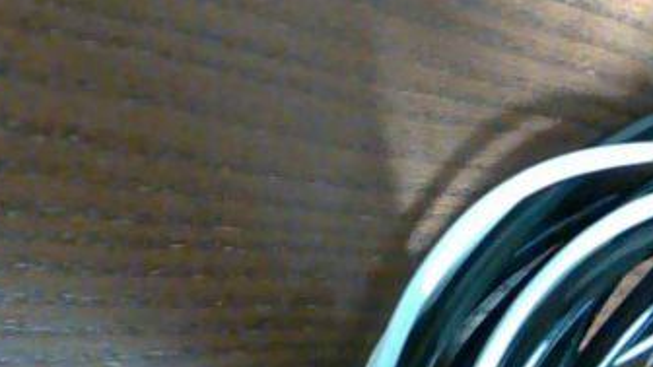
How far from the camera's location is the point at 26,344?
72 mm

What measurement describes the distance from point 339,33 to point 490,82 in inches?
0.93

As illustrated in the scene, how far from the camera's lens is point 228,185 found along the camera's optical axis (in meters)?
0.075

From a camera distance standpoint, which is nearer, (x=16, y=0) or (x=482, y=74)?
(x=16, y=0)

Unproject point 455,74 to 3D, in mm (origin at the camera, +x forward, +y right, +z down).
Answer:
(82, 17, -14)

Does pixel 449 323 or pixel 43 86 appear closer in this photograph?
pixel 43 86

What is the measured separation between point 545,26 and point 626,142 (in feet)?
0.079

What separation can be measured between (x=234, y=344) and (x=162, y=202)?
22mm

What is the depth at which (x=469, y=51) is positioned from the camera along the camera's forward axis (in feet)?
0.268

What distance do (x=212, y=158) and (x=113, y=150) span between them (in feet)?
0.034

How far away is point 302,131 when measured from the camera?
76mm

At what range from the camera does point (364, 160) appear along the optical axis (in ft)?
0.266

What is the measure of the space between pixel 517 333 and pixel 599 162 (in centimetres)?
2.8

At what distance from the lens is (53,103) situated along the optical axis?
0.065 m

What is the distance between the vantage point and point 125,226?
0.235ft

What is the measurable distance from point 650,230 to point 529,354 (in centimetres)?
2.7

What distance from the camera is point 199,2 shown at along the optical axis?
6.7 centimetres

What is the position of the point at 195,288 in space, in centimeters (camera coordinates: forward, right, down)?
(7.8, -1.6, 1.3)

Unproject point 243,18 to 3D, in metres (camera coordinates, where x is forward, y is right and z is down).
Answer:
(0.070, -0.009, -0.017)

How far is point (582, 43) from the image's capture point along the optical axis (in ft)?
0.291

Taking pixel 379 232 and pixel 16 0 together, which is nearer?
pixel 16 0
